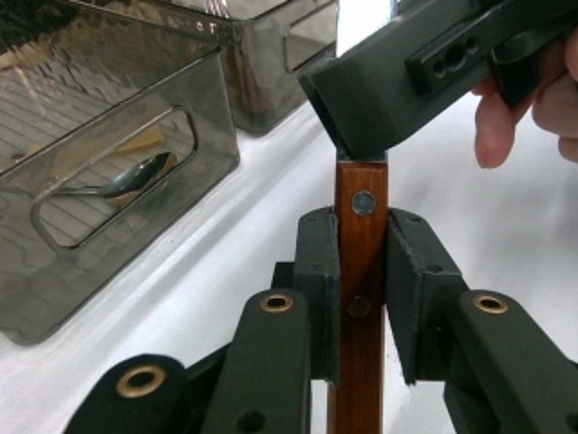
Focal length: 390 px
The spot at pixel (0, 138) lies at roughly 28.8 centimetres from the camera.
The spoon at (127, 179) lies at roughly 24.1 centimetres from the camera.
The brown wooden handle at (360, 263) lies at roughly 9.5 centimetres from the camera.
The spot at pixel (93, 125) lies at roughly 16.1 centimetres from the camera.
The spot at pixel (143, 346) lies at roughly 17.9 centimetres from the camera.
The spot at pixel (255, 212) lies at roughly 22.8 centimetres from the camera.
